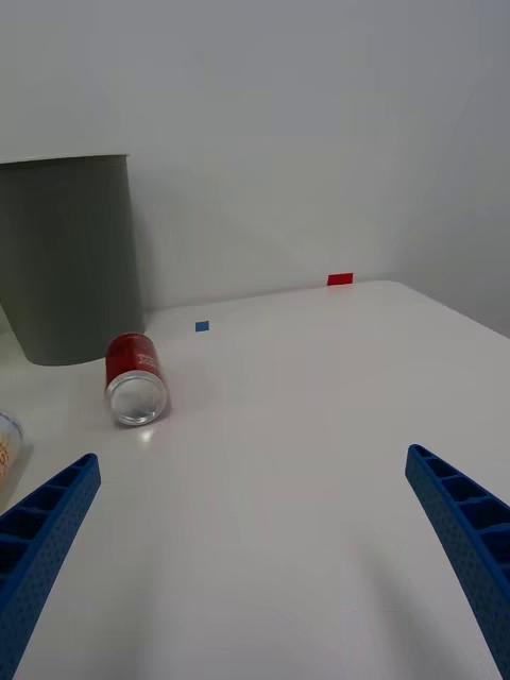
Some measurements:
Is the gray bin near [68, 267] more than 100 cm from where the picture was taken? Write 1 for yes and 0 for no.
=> 0
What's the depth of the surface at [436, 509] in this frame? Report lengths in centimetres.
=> ~12.4 cm
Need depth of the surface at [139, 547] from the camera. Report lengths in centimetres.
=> ~24.6 cm
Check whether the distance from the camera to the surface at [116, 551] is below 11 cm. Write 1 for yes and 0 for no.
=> 0
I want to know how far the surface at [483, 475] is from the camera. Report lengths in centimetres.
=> ~27.5 cm
